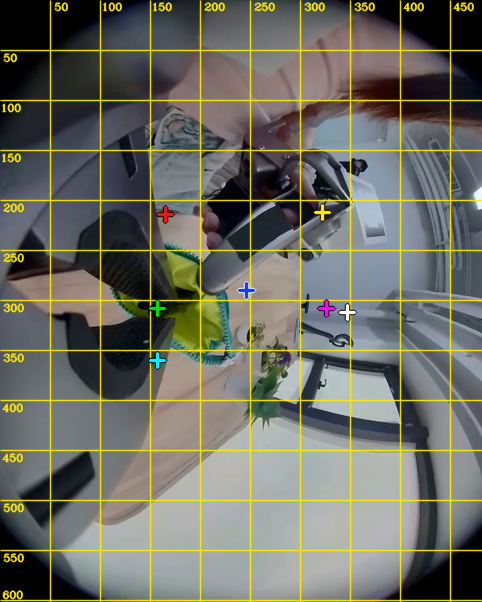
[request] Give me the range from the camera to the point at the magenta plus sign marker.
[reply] approximately 2.128 meters
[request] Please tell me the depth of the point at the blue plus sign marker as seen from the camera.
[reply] approximately 0.464 meters
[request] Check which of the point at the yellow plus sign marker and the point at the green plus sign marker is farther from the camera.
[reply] the point at the green plus sign marker
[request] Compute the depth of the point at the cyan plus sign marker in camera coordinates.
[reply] approximately 0.077 meters
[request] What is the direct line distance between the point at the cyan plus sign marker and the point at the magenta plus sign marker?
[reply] approximately 2.499 meters
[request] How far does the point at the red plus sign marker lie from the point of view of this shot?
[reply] approximately 0.229 meters
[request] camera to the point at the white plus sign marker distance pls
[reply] approximately 1.881 meters
